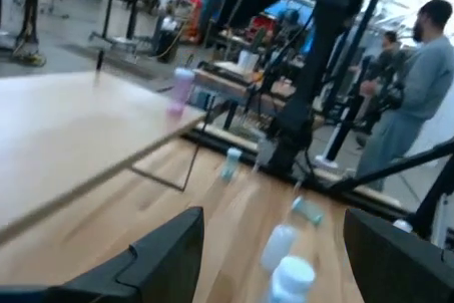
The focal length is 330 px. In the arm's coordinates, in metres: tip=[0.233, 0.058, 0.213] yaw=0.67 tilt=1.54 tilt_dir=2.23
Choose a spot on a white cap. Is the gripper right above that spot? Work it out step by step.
White cap: pixel (184, 74)
Going straight down, the gripper lands: below the picture
Error right in the picture ~ -0.100 m
Error up in the picture ~ 0.361 m
Picture right, in the arm's axes = (cos(yaw), sin(yaw)) = (cos(0.67), sin(0.67)) = (0.784, 0.621)
Picture up, in the arm's axes = (-sin(yaw), cos(yaw)) = (-0.621, 0.784)
Move = error right * picture right + error up * picture up = -0.100 * (0.784, 0.621) + 0.361 * (-0.621, 0.784) = (-0.303, 0.221) m
New position = tip + move = (0.233, 0.058) + (-0.303, 0.221) = (-0.070, 0.279) m
Length of the move = sqrt((-0.303)**2 + 0.221**2) = 0.375 m
Lined up (within 0.02 m)? 0.375 >= 0.02, so no
